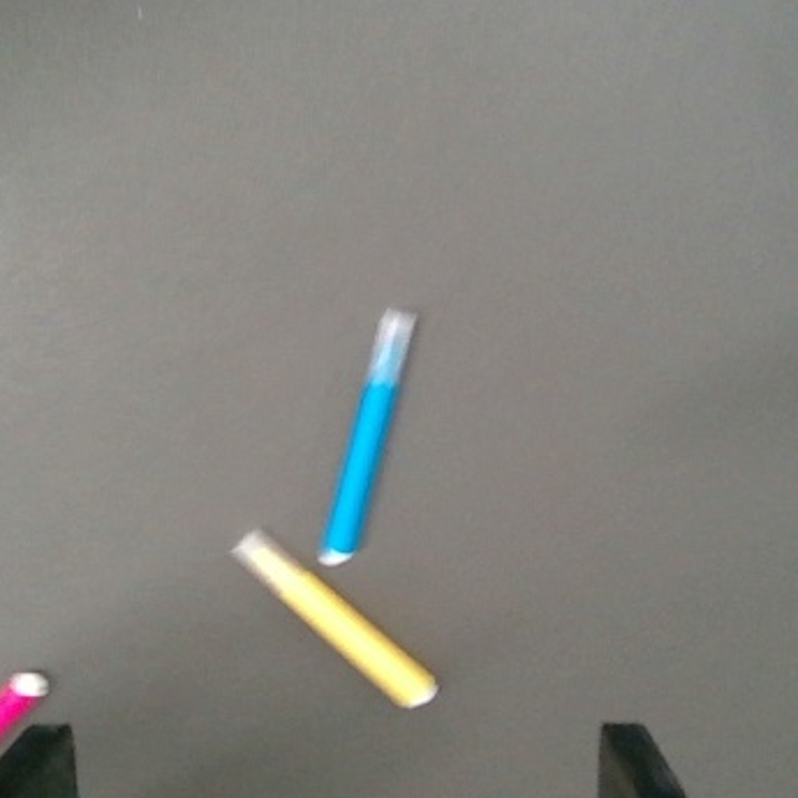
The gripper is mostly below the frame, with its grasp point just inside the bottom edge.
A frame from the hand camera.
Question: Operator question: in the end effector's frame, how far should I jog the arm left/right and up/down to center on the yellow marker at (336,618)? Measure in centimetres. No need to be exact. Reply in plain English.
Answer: The in-plane displacement from the gripper axis to the yellow marker at (336,618) amounts to 1 centimetre left and 7 centimetres down.

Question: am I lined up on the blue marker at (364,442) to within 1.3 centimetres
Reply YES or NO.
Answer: NO

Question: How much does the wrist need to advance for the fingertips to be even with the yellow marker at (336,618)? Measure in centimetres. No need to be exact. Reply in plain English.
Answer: The fingertips would draw even with the yellow marker at (336,618) after a forward move of 30 centimetres.

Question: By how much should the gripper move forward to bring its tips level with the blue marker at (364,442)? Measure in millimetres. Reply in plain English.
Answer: The axial distance from the jaws to the blue marker at (364,442) is 290 millimetres.

